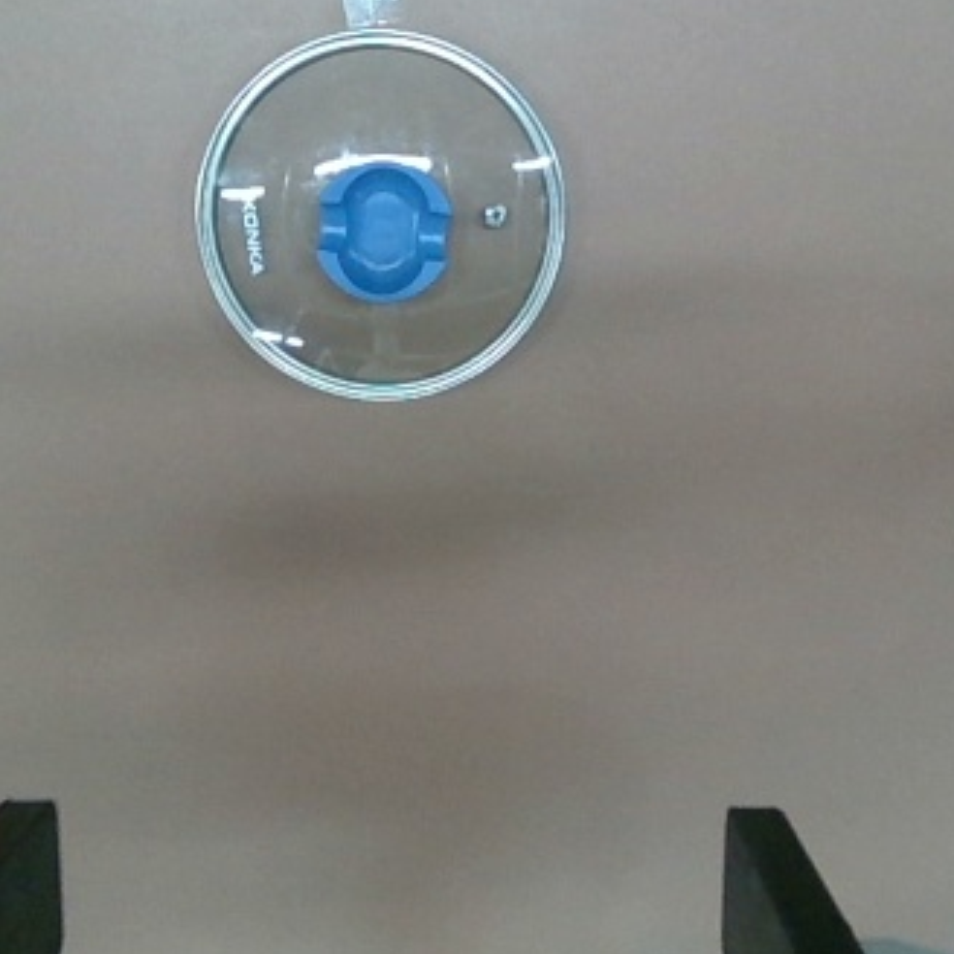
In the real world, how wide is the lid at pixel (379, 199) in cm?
16.9 centimetres
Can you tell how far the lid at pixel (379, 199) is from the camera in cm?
48.1 centimetres
